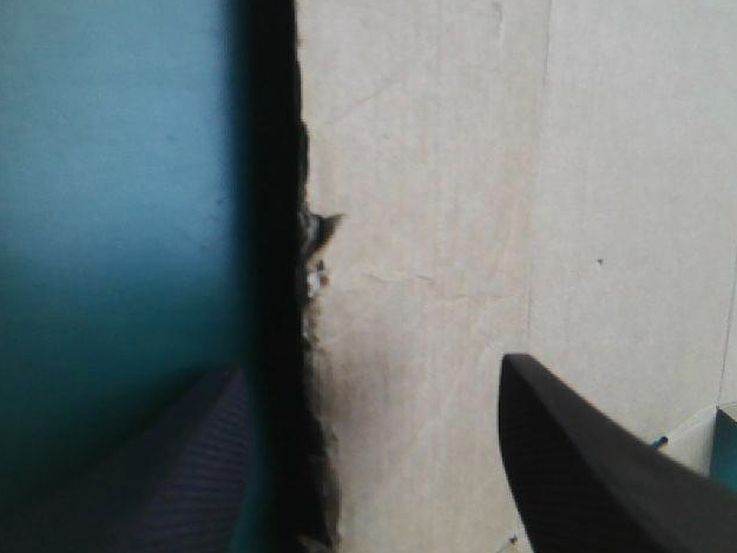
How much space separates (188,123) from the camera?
0.107m

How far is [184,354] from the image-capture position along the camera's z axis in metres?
0.115

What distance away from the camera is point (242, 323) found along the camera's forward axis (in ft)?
0.399

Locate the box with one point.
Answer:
(442, 171)

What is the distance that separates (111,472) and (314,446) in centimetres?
6.4

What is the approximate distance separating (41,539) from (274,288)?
6.7 centimetres

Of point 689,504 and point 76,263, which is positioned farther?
point 76,263

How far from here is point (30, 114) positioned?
0.091 meters

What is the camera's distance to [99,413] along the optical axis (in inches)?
4.22

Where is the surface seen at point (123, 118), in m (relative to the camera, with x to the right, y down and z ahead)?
(-0.042, -0.027, 0.099)

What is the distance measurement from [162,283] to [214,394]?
24 millimetres

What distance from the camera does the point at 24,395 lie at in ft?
0.324

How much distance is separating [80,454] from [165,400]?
16 millimetres

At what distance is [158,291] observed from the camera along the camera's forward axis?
0.359 ft

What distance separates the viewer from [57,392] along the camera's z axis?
0.102 meters

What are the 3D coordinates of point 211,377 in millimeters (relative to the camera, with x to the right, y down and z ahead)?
(-29, 19, 108)
